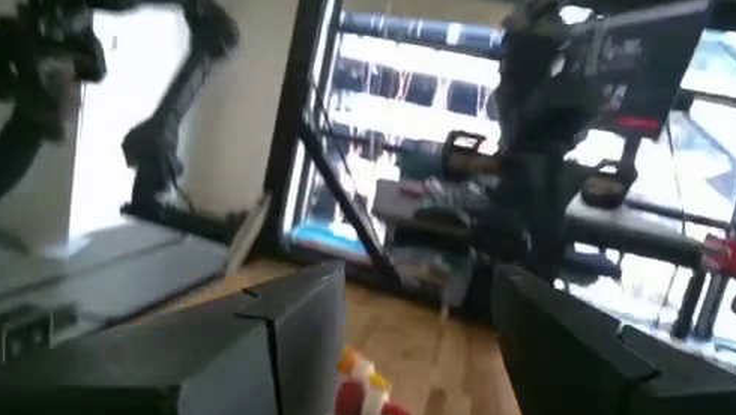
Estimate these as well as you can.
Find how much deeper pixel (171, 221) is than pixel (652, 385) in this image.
31.2 inches
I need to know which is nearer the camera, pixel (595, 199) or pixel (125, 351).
Pixel (125, 351)
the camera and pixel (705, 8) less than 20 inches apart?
Nope
